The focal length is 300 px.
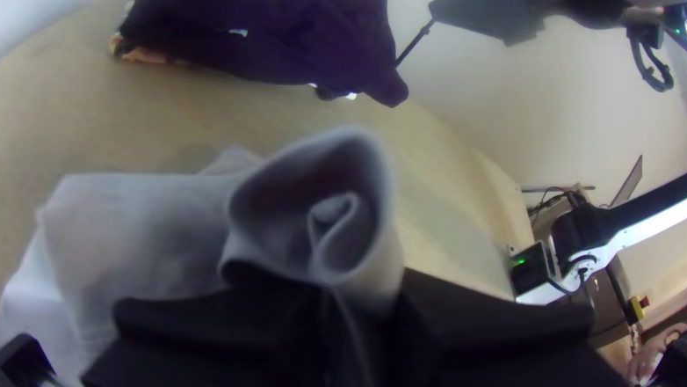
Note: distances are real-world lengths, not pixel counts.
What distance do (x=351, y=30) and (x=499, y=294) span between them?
34.6 centimetres

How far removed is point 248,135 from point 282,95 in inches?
3.10

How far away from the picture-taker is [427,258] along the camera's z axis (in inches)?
11.21

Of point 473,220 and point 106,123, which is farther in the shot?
point 473,220

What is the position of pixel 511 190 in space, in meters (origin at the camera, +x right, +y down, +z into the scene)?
(0.320, -0.005, 0.515)

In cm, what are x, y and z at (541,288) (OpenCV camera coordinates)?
(24.6, 12.0, 30.7)

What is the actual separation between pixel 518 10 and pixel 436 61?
0.949m

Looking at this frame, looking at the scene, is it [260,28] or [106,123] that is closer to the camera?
[106,123]

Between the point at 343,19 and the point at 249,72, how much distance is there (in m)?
0.115

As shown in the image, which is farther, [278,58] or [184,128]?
[278,58]

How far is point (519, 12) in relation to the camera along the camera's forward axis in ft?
0.466

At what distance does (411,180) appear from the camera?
34.2 cm

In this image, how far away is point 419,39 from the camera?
3.032ft

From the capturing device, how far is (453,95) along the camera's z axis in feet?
3.558

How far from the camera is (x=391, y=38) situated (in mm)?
342

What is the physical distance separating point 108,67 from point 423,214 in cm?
35.7

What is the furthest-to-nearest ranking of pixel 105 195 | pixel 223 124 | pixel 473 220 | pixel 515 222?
pixel 515 222 → pixel 473 220 → pixel 223 124 → pixel 105 195

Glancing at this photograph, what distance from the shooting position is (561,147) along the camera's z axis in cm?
118.2

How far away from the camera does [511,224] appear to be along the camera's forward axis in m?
0.434

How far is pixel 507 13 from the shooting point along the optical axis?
141 mm

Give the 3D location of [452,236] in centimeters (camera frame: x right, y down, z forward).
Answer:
(12.4, 4.9, 32.8)

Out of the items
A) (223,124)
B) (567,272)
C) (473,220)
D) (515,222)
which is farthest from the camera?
(515,222)

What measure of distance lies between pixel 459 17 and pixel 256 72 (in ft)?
0.650
